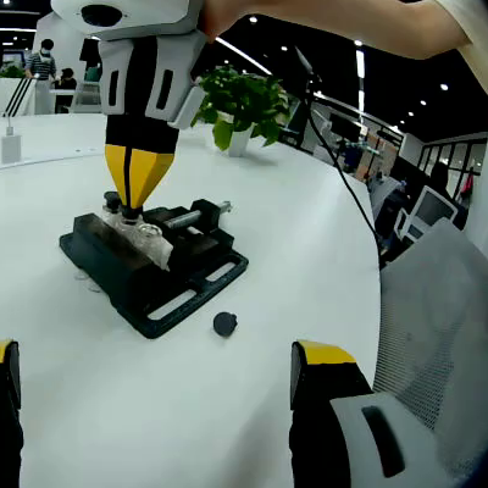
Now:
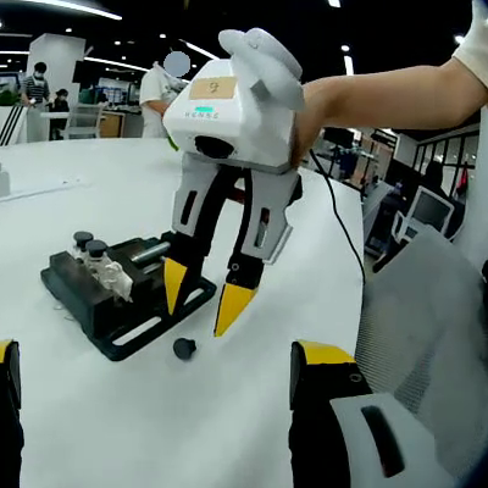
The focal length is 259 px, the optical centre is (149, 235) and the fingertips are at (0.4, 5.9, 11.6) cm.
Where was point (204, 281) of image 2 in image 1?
[235, 254]
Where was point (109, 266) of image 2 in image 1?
[145, 230]
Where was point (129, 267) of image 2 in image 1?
[166, 233]
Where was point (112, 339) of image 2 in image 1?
[147, 313]
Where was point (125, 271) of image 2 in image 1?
[163, 236]
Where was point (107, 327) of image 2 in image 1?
[141, 299]
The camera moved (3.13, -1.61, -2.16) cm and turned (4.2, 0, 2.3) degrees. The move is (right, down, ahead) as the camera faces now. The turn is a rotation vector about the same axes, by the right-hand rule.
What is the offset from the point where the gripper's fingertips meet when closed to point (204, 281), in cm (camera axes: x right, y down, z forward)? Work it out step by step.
Same point in image 1: (235, 254)
Lens distortion: small
Corrected for the turn = (235, 254) rotated by (-4.2, 0, -2.3) degrees = (237, 270)
Disparity in x = 237 - 204 = 33 px
Pixels from centre = 237 - 149 = 88 px
Depth = (focal length · move right - pixels from centre · move ahead) / disparity = (259 · 3.13 - 88 · (-2.16)) / 33 = (810.67 - (-190.08)) / 33 = 1000.75 / 33 = 30.3 cm
Right of the camera = (x - centre x) · depth / focal length = (204 - 149) · 30.3 / 259 = 6.4 cm
Down from the camera = (y - centre y) · depth / focal length = (281 - 235) · 30.3 / 259 = 5.4 cm
From the fingertips = (right, down, depth) - fingertips = (6.4, 5.4, 30.3) - (0.4, 5.9, 11.6) = (6.0, -0.5, 18.7) cm
Would the fingertips close on that exact spot? no
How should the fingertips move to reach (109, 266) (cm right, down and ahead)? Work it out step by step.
Same point in image 1: (145, 230)
Lens distortion: small
Corrected for the turn = (145, 230) rotated by (-4.2, 0, -2.3) degrees = (145, 249)
Disparity in x = 145 - 109 = 36 px
Pixels from centre = 145 - 149 = -4 px
Depth = (focal length · move right - pixels from centre · move ahead) / disparity = (259 · 3.13 - (-4) · (-2.16)) / 36 = (810.67 - 8.64) / 36 = 802.03 / 36 = 22.3 cm
Right of the camera ≈ -3.6 cm
Down from the camera ≈ 2.7 cm
From the fingertips = (right, down, depth) - fingertips = (-3.6, 2.7, 22.3) - (0.4, 5.9, 11.6) = (-4.0, -3.2, 10.7) cm
Would the fingertips close on that exact spot? no
